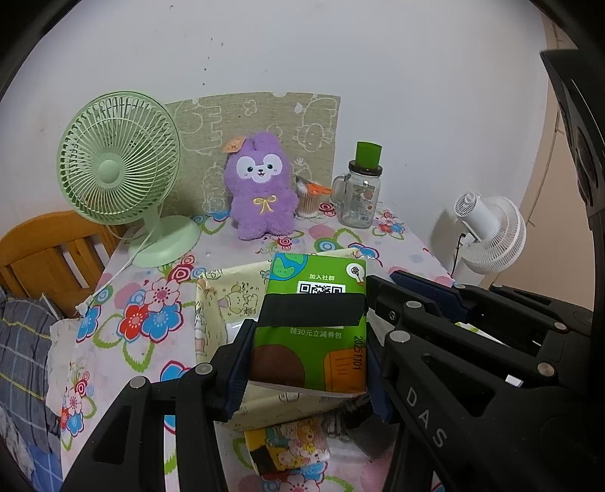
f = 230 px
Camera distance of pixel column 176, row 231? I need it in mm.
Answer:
Around 433 millimetres.
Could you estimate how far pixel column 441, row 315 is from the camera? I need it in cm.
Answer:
Around 8.5 centimetres.
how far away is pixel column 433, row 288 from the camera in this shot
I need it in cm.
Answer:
Around 11.0 centimetres.
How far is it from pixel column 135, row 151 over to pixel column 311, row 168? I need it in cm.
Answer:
Around 40.7 centimetres.
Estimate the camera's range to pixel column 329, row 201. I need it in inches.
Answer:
Around 23.9 inches.
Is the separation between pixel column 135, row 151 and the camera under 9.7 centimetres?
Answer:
No.
